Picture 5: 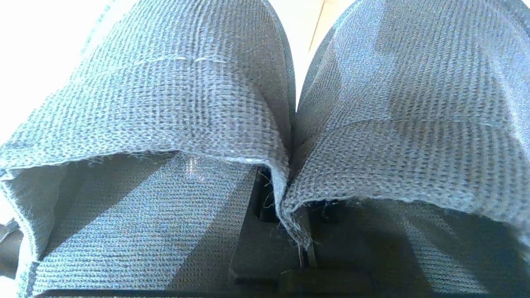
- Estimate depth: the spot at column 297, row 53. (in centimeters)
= 38.1
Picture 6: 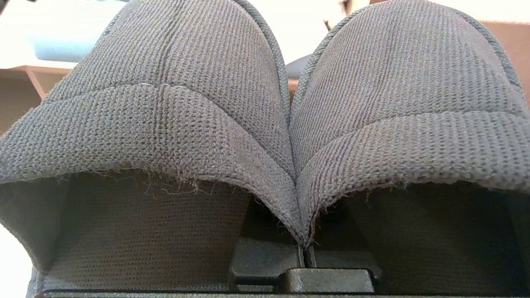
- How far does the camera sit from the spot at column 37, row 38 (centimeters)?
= 67.2
